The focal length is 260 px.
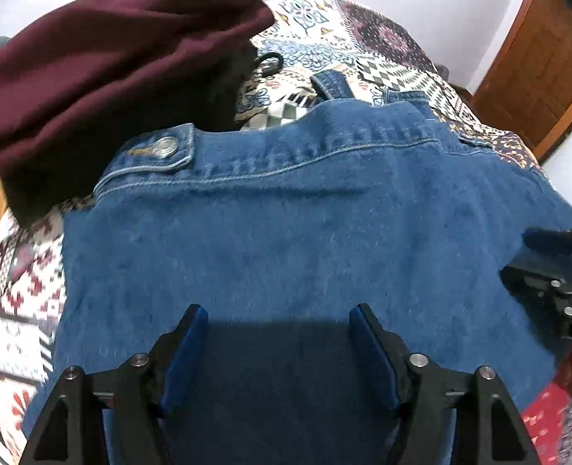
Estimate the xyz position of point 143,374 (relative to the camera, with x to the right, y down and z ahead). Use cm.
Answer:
(-4.4, 4.4, 6.1)

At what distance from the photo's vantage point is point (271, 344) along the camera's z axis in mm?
113

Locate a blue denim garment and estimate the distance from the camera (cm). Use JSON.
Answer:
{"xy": [300, 235], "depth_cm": 13.8}

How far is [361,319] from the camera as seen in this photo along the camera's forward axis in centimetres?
10.1

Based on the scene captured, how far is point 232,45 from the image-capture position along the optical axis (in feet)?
0.401

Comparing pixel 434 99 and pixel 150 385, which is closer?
pixel 150 385

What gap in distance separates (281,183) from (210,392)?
11.8cm

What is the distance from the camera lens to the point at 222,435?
0.287ft

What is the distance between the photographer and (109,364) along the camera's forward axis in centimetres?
9.5

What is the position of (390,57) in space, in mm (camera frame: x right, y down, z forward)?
(223, -372, 414)

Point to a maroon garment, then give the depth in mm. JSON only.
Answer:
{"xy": [92, 73], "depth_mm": 83}

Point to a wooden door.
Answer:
(540,69)

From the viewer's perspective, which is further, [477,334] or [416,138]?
[416,138]

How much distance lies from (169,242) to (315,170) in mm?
94

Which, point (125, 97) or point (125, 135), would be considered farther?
point (125, 135)

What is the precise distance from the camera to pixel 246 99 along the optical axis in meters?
0.223

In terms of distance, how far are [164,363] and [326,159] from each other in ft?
0.443

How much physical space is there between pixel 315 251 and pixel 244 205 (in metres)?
0.047

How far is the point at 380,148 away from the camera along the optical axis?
153 millimetres

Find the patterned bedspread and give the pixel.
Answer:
[383, 60]

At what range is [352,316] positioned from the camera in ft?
0.373
